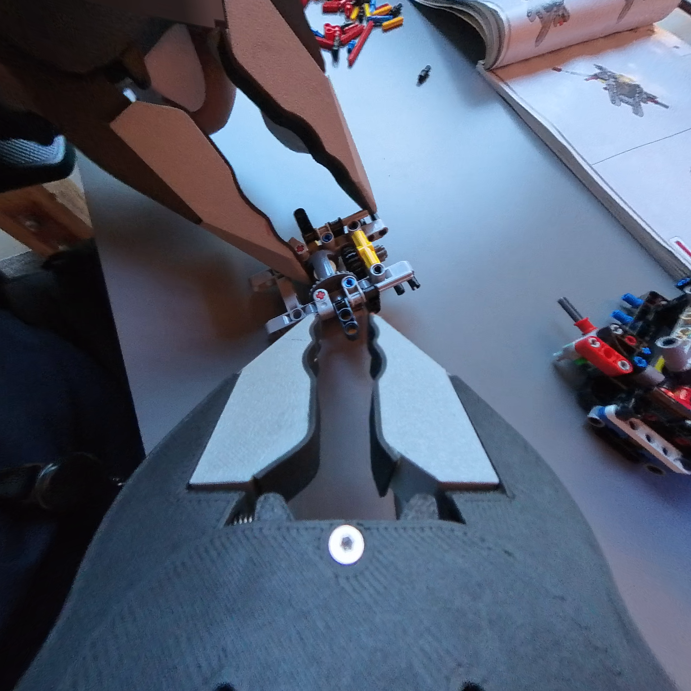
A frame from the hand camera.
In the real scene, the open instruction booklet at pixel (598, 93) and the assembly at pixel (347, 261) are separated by 27.5cm, point to point.
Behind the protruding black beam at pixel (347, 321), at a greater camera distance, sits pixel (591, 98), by 9.1cm.
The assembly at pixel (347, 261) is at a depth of 15.8cm.
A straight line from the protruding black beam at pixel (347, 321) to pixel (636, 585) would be 17.8cm long.
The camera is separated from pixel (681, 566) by 13.3cm.
